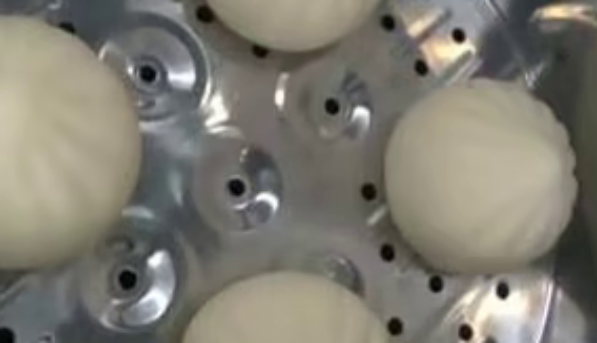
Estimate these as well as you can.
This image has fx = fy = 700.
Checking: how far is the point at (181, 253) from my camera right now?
24.1 centimetres

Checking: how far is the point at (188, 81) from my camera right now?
25.3 centimetres

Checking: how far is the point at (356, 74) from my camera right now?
27.7 centimetres

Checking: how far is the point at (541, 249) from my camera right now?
25.7 centimetres

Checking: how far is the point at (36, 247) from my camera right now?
19.8 centimetres

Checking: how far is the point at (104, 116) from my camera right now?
20.4 centimetres

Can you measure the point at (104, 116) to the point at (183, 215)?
5.4 centimetres

